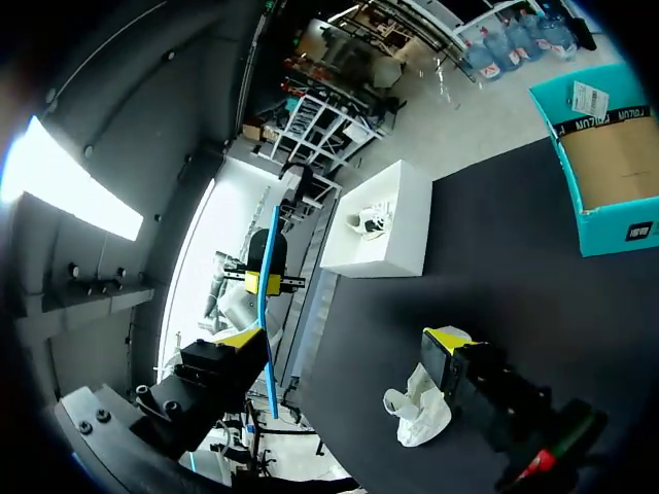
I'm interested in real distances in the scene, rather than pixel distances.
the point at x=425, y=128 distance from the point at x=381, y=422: 2.68 m
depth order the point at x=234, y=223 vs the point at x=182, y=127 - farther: the point at x=234, y=223
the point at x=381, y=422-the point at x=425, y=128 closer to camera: the point at x=381, y=422
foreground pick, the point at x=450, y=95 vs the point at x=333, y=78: the point at x=450, y=95
